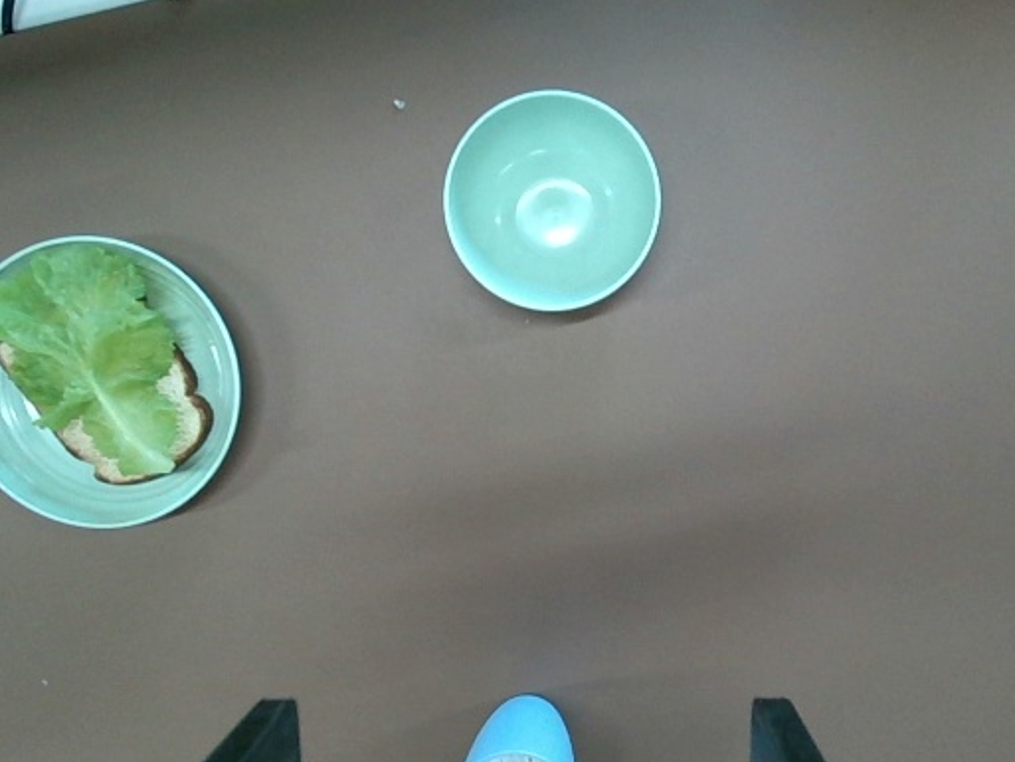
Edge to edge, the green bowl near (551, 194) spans 0.136 meters.
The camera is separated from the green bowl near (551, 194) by 0.514 meters.
